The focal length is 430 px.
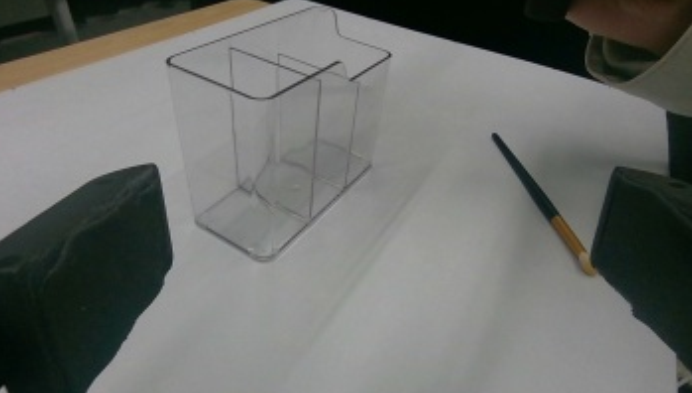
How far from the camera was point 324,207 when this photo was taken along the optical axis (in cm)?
27.9

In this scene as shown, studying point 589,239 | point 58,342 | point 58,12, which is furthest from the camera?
point 58,12

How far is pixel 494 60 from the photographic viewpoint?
54.3 centimetres

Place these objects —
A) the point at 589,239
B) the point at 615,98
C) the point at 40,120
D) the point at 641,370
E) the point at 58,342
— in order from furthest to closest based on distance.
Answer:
the point at 615,98 → the point at 40,120 → the point at 589,239 → the point at 641,370 → the point at 58,342

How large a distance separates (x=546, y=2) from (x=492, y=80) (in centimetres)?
25.2

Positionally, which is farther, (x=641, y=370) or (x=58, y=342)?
(x=641, y=370)

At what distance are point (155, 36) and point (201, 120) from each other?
0.373 m

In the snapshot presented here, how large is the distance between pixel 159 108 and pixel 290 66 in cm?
15.2

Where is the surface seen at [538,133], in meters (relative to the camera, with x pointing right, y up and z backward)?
(0.179, 0.058, -0.397)

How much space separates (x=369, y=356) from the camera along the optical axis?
8.01 inches

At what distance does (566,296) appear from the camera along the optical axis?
0.802 feet

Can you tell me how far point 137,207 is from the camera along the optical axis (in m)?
0.071

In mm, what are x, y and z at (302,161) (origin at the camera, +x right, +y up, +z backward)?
(-23, 18, -229)

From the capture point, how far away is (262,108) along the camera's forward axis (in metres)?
0.184

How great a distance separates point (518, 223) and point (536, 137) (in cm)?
13.3

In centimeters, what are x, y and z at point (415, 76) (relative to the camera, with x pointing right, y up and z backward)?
(7.7, 13.2, -47.5)

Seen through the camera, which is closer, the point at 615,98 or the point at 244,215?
the point at 244,215

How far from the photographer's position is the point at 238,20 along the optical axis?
56.7 cm

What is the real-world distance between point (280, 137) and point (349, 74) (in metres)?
0.112

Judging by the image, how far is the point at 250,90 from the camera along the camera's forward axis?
9.35 inches

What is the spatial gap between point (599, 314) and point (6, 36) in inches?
90.60

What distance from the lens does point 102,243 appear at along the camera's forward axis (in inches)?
2.48

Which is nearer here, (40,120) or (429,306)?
(429,306)
